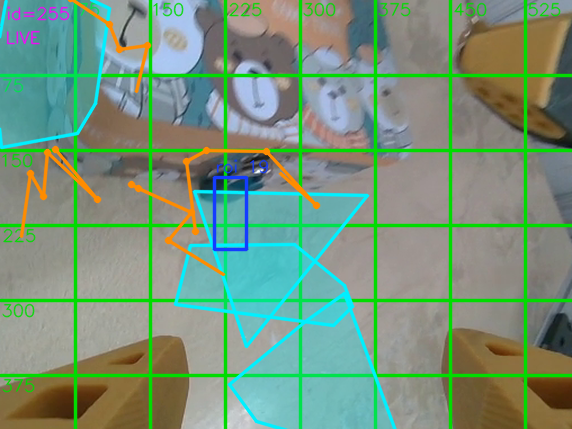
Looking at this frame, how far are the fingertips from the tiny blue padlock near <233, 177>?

I'd put it at 13.9 cm.

